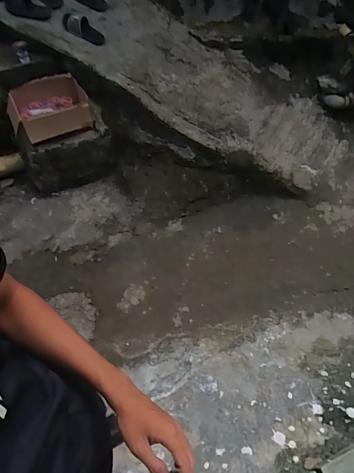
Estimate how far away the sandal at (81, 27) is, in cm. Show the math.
Endpoints: (62, 17), (104, 38)
Physical span ≈ 22.5 cm
Span in pixels = √((104 − 62)² + (38 − 17)²) = 47 px
Focal length ≈ 330 px
Depth = focal length × physical span / span in pixels = 330 × 22.5 / 47 = 158.0 cm
